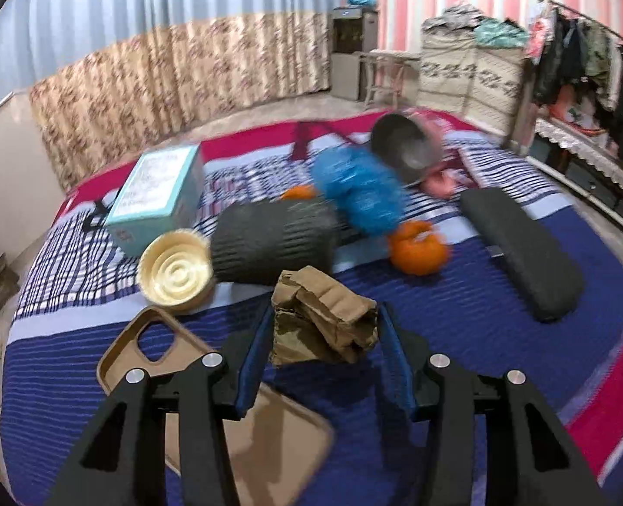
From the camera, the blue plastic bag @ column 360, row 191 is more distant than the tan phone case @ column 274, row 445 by 7 cm.
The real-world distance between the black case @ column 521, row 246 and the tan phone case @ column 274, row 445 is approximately 24 cm.
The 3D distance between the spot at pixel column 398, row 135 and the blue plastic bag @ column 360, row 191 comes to 11 cm.
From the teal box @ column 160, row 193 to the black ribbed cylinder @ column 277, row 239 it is 12 cm.
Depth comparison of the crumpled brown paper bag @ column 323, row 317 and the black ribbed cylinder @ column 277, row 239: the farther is the black ribbed cylinder.
